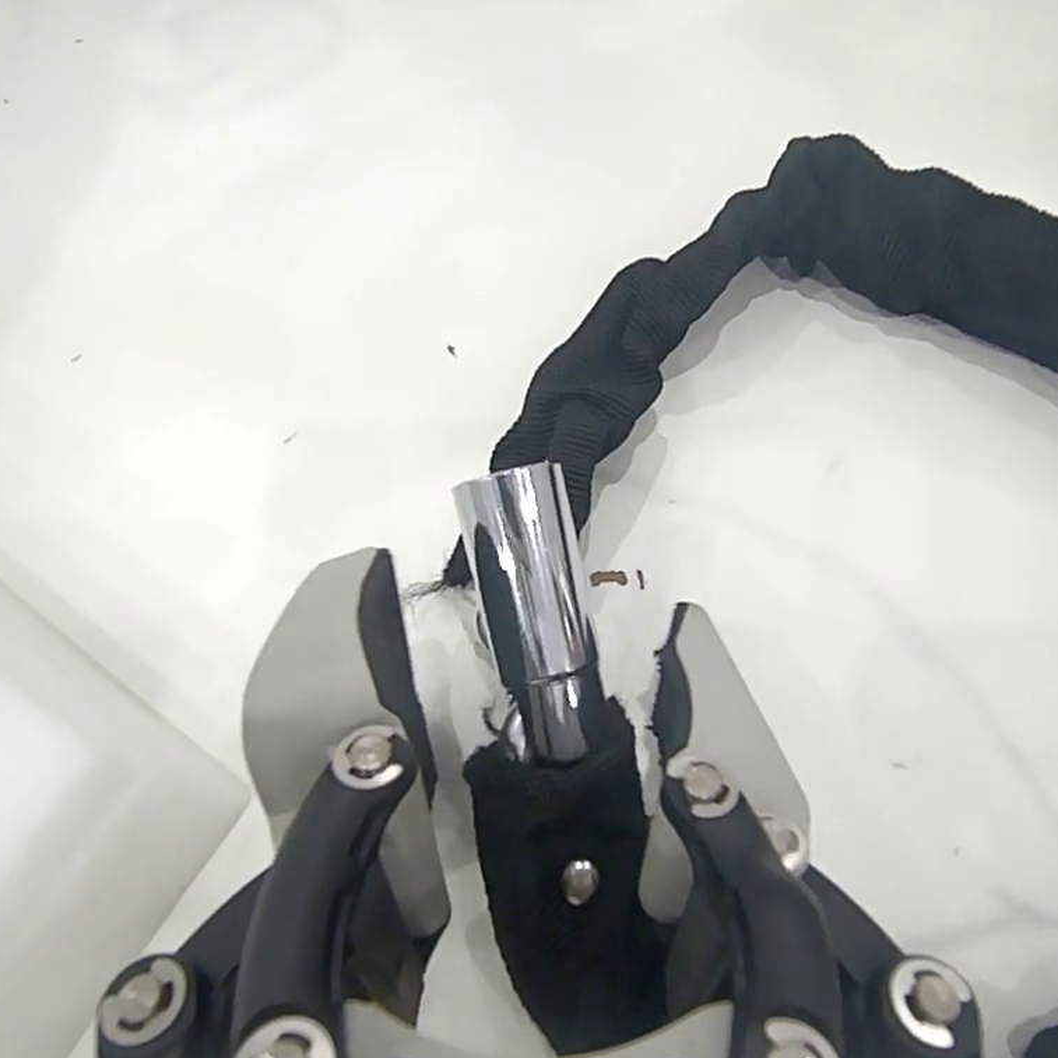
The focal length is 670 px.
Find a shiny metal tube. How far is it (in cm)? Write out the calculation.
Position in the image: (522, 544)
Endpoints: (504, 471), (572, 761)
Size in pixels = √((572 − 504)² + (761 − 471)²) = 298 px
Real size ≈ 4.8 cm
Distance from the camera = focal length × real size / size in pixels = 670 × 4.8 / 298 = 10.8 cm
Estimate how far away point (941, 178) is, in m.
0.14
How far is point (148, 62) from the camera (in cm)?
23.5
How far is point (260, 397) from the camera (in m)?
0.17
